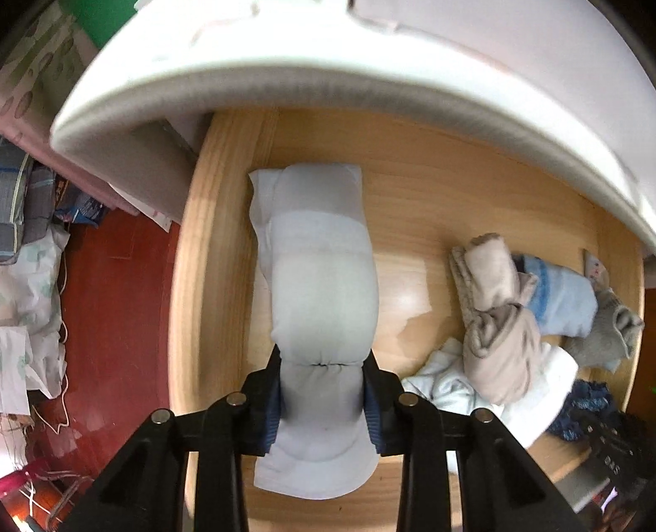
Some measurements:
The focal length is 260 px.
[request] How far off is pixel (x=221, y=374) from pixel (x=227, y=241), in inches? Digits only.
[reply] 2.8
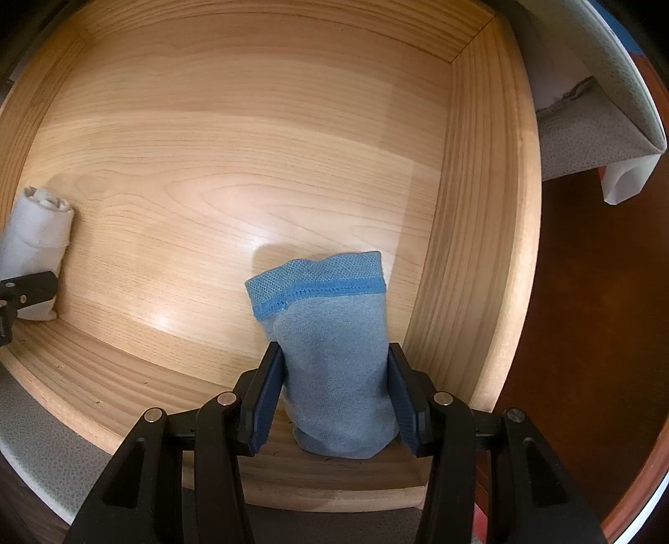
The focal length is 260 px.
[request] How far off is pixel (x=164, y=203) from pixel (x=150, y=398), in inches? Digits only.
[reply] 4.3
